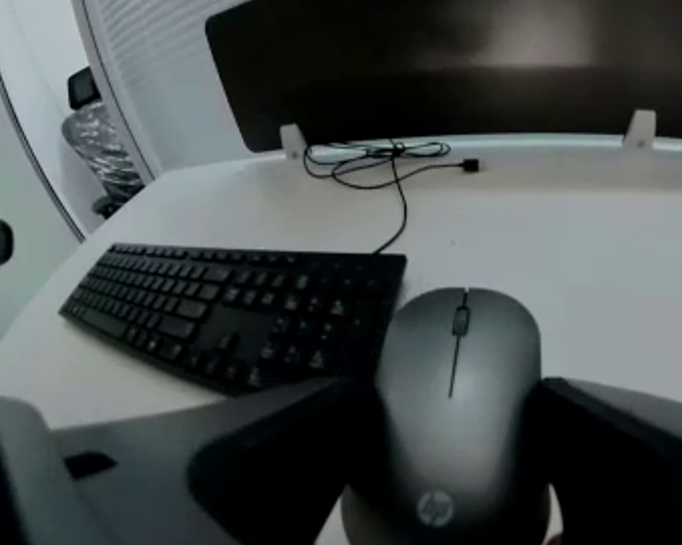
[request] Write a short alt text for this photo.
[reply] Gripper at an HP mouse on a white desk
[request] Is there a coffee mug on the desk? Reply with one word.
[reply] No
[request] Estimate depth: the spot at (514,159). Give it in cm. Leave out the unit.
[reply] 32.3
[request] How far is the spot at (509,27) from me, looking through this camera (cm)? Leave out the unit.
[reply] 24.7
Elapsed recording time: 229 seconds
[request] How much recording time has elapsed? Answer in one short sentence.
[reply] The elapsed recording time is 229 seconds.
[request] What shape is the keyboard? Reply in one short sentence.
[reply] The keyboard is a long rectangle.
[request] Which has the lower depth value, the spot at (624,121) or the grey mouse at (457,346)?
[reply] grey mouse at (457,346)
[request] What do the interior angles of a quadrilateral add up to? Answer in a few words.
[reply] 360 degrees
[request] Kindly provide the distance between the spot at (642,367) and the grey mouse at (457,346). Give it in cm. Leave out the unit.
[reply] 14.3
